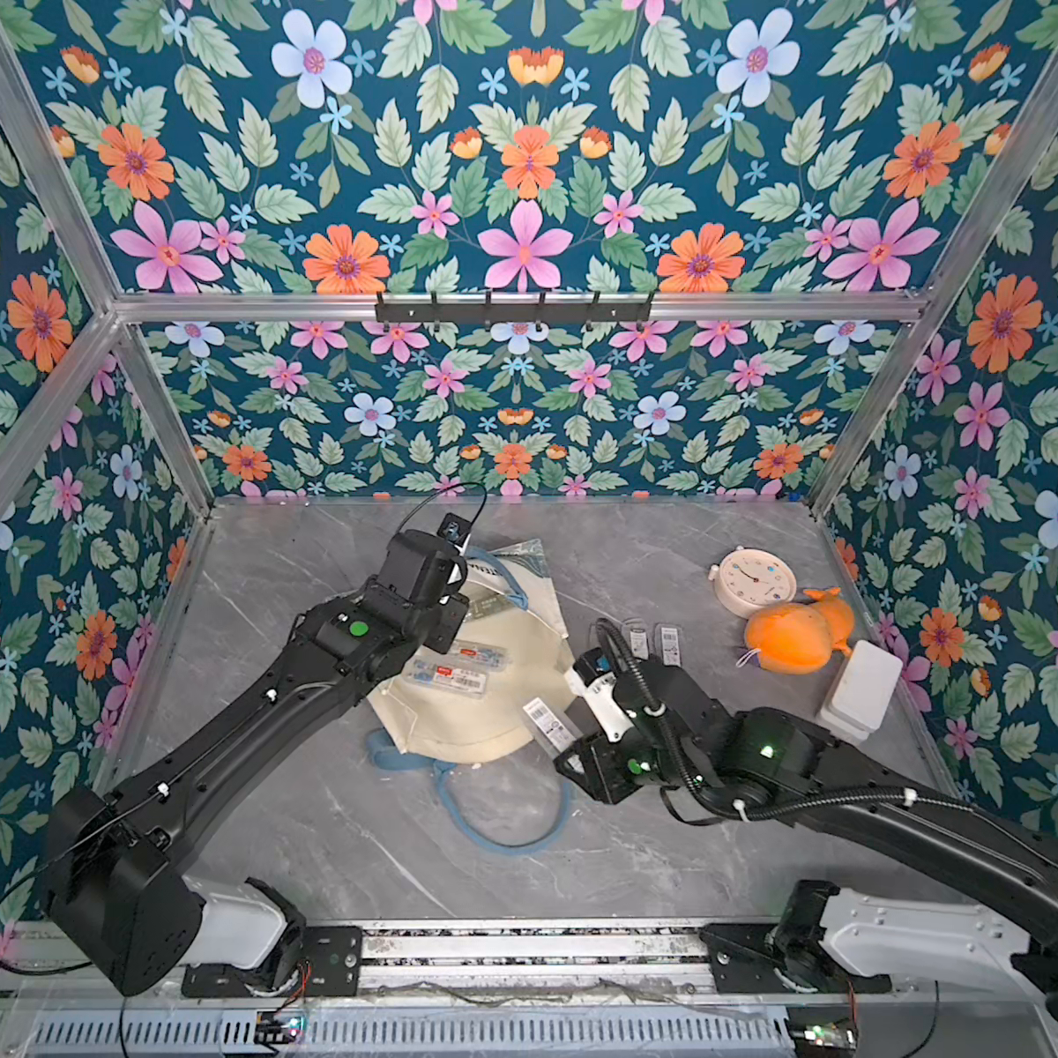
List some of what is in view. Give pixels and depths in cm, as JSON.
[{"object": "black hook rail", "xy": [486, 314], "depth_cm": 93.5}, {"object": "pink round alarm clock", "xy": [743, 581], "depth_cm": 108.1}]
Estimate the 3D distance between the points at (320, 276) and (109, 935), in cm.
82.7
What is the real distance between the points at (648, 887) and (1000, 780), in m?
0.496
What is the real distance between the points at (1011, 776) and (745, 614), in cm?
38.7
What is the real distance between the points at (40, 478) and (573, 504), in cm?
85.3
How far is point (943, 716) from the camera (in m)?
0.958
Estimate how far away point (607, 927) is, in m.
0.790
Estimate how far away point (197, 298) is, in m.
0.949
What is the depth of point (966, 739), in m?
0.915
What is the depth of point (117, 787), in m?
0.435
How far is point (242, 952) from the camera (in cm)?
61.0
